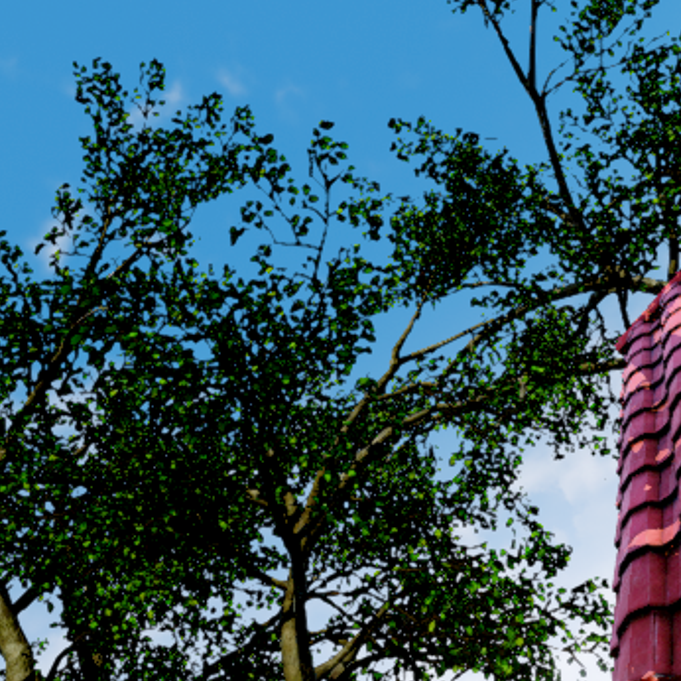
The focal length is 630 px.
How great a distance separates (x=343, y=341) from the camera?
8075 millimetres

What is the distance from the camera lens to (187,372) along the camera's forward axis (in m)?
7.42

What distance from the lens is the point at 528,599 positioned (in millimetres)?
11407

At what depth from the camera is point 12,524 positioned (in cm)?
1008

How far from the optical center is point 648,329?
6.40 meters

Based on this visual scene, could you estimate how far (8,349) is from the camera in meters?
13.9

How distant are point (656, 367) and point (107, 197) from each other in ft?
41.7

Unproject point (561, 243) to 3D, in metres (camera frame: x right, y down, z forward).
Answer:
(7.18, -3.15, 19.28)

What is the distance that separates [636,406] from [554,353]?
47.7ft

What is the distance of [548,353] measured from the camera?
19.0m

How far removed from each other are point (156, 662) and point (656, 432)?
1513 cm

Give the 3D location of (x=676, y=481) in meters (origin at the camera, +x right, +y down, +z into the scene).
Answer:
(2.18, 0.90, 3.87)

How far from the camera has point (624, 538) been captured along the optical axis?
3.91 metres

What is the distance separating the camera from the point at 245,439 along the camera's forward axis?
9.19 m

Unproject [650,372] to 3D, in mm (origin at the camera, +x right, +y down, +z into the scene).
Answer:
(2882, 287, 5518)
